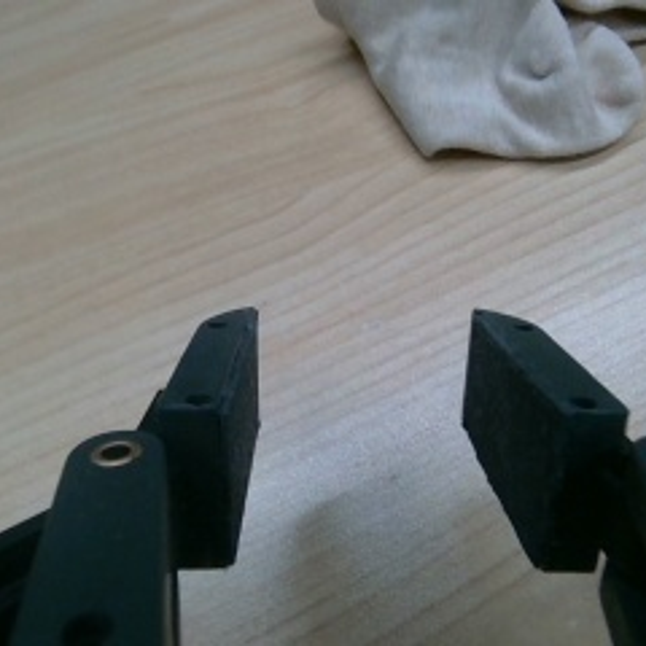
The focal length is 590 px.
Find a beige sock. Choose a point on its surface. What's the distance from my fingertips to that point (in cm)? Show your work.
Where the fingertips would meet: at (356, 362), depth ≈ 11.4 cm
Beige sock: at (510, 84), depth ≈ 18.5 cm
Ahead = object depth − fingertip depth = 18.5 − 11.4 = 7.1 cm
Right of the fingertips ≈ 5.5 cm
Down from the fingertips ≈ -8.4 cm
Distance = √(ahead² + right² + down²) = √(7.1² + 5.5² + (-8.4)²) = 12.3 cm
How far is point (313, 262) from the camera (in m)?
0.170
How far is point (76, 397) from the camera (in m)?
0.157
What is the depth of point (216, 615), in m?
0.118
